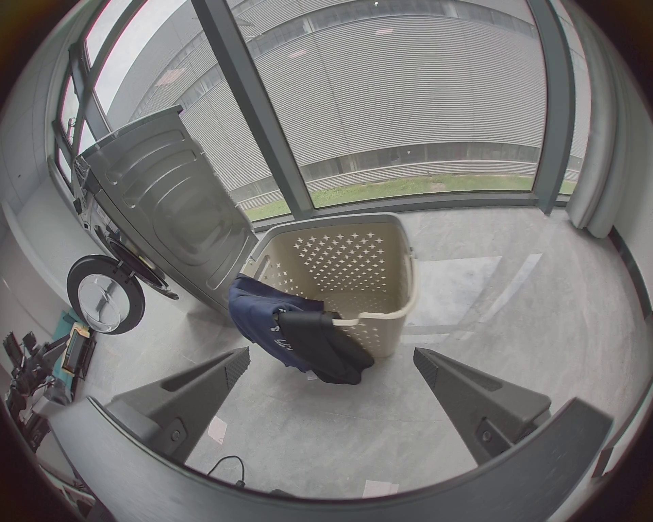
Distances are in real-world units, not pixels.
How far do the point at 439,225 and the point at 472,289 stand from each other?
378 millimetres

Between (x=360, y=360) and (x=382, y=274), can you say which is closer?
(x=360, y=360)

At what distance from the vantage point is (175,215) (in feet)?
1.397

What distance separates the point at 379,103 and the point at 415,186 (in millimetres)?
476

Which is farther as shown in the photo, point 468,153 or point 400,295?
point 468,153

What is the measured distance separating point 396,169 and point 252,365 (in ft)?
3.701

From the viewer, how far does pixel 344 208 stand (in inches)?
39.59

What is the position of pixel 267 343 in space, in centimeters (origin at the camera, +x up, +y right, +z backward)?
(-18.9, -13.4, -36.9)

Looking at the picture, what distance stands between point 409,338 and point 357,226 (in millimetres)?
389

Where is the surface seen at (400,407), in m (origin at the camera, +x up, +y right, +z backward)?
(-0.409, 0.203, -0.379)

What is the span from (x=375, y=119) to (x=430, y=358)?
0.932m

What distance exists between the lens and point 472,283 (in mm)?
541

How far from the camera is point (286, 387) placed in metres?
0.505

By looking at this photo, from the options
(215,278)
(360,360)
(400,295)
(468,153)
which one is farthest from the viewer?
(468,153)

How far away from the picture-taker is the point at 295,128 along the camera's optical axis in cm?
75.1

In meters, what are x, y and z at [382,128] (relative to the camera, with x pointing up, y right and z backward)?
(0.624, 0.261, -0.692)

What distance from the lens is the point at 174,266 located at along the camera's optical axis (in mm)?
425

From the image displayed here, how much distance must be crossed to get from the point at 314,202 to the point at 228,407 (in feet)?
3.715

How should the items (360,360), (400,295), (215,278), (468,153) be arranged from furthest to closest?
1. (468,153)
2. (215,278)
3. (400,295)
4. (360,360)

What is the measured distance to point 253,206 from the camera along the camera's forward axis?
3.884 feet

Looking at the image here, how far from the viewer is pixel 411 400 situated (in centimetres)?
38.1

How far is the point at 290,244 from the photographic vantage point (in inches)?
20.53

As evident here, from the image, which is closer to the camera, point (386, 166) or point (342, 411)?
point (342, 411)
